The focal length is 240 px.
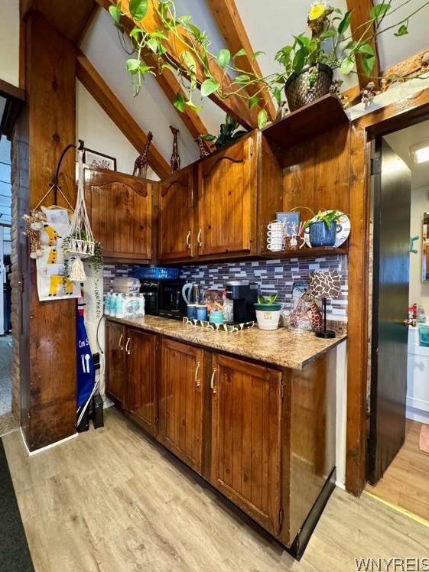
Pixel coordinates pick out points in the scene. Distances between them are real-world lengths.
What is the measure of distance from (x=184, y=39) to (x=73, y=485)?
109 inches

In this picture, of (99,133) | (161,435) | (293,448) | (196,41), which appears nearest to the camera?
(293,448)

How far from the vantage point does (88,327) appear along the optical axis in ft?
7.78

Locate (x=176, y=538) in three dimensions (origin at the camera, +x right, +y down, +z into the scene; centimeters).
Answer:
(-19, 128, 120)

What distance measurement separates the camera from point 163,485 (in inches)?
59.5

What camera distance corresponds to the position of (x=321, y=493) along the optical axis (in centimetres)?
136

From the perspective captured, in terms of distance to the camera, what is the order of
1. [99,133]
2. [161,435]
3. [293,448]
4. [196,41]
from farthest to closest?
[99,133] > [161,435] > [196,41] > [293,448]

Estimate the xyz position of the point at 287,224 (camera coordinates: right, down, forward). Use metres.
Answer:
(0.48, -0.40, 1.58)

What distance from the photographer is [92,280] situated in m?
2.39

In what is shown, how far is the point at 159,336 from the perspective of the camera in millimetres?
1731

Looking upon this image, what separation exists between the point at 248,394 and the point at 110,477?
3.94 ft

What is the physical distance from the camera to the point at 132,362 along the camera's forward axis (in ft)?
6.61

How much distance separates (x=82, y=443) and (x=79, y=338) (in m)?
0.84

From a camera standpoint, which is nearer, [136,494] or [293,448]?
[293,448]

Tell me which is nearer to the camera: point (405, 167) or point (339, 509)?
point (339, 509)

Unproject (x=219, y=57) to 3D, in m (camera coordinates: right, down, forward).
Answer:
(0.03, -1.13, 1.19)

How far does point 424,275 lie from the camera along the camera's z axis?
2579 mm

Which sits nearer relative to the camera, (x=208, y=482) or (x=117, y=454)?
(x=208, y=482)

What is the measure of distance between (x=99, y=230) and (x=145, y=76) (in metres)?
1.43

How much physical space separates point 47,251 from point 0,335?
5261mm

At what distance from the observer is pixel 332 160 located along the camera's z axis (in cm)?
154

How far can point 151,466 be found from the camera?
1.68 meters

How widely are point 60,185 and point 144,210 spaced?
727mm
